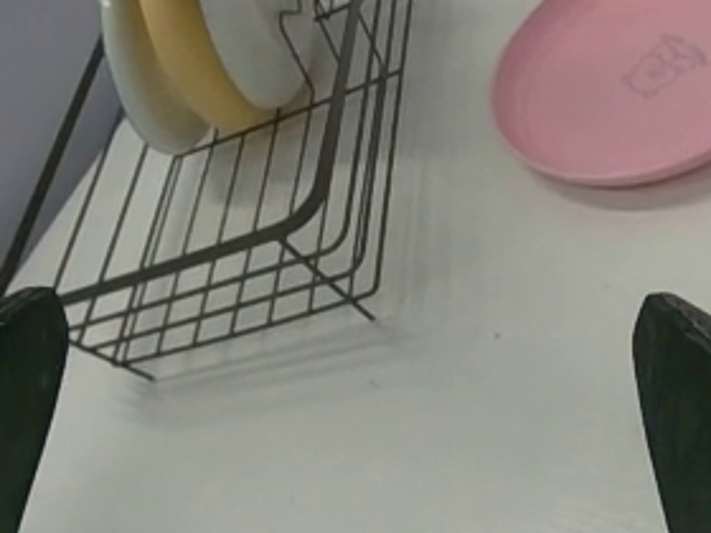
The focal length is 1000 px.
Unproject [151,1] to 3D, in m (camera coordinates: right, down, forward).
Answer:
(-0.130, -0.169, 0.628)

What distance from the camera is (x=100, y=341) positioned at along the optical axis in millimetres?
732

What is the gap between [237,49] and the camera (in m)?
0.634

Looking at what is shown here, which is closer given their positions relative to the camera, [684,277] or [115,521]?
[684,277]

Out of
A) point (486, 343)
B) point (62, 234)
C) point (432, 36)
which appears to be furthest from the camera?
point (62, 234)

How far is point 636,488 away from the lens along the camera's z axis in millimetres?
443

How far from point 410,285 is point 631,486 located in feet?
0.631

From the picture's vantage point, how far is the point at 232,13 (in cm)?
62.6

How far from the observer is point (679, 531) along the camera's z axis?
12.9 cm

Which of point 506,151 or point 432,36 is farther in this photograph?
point 432,36

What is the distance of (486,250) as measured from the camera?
1.882ft

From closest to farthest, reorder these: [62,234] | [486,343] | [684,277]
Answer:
[684,277], [486,343], [62,234]

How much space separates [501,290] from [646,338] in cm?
40.9

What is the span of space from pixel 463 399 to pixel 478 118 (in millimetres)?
207

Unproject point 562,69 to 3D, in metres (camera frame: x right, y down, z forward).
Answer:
(0.131, -0.124, 0.619)

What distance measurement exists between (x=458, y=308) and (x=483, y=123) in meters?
0.142

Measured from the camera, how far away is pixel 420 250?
60.4cm

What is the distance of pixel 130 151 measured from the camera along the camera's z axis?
877 millimetres

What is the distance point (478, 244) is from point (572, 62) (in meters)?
0.138

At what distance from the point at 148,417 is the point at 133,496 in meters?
0.055

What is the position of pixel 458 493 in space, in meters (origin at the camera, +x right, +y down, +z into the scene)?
(0.050, 0.110, 0.493)

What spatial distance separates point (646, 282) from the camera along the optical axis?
50.0 cm
